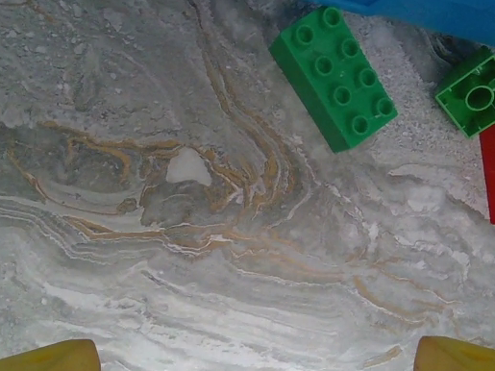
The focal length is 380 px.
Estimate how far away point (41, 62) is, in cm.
16.6
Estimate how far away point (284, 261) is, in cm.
19.5
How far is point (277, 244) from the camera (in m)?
0.194
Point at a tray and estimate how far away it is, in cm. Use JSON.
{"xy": [437, 10], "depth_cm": 16.3}
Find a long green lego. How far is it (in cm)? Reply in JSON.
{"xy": [334, 78], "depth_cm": 17.8}
